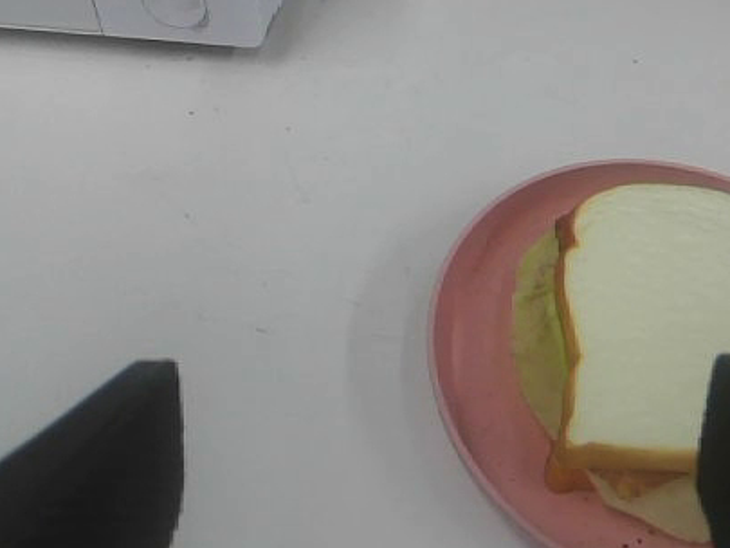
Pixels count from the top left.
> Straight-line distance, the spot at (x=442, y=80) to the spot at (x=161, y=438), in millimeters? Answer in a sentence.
The actual distance between the spot at (x=442, y=80) and the spot at (x=161, y=438) is close to 436 mm.
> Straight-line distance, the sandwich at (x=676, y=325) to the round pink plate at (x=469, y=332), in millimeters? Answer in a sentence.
The actual distance between the sandwich at (x=676, y=325) and the round pink plate at (x=469, y=332) is close to 94 mm.
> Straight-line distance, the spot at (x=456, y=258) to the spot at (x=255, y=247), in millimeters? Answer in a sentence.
The actual distance between the spot at (x=456, y=258) and the spot at (x=255, y=247) is close to 105 mm.
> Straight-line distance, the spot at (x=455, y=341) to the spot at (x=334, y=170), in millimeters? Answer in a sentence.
The actual distance between the spot at (x=455, y=341) and the spot at (x=334, y=170) is close to 129 mm.
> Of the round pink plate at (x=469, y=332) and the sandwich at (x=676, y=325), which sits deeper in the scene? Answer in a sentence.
Comparing the round pink plate at (x=469, y=332) with the sandwich at (x=676, y=325), the object at greater depth is the round pink plate.
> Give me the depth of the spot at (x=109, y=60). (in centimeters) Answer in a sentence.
The spot at (x=109, y=60) has a depth from the camera of 54.0 cm.
